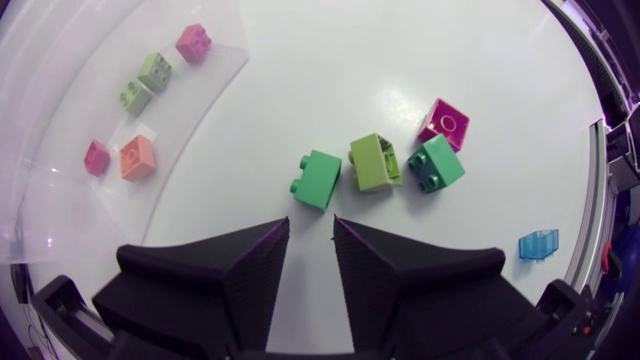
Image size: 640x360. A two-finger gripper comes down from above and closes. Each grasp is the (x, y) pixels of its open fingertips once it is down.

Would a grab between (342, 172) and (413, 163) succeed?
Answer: No

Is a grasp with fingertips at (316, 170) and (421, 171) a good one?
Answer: No

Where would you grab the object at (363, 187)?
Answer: [[365, 121], [375, 226]]

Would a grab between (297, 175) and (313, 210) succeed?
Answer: No

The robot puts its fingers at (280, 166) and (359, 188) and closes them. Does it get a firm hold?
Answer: No

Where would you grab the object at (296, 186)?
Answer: [[305, 223], [327, 149]]

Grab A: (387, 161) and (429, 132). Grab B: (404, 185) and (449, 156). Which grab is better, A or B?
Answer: B

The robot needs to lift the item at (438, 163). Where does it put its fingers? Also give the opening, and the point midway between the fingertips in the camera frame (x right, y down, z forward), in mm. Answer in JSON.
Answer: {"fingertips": [[404, 189], [460, 188]], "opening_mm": 47, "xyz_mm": [88, 19, 144]}

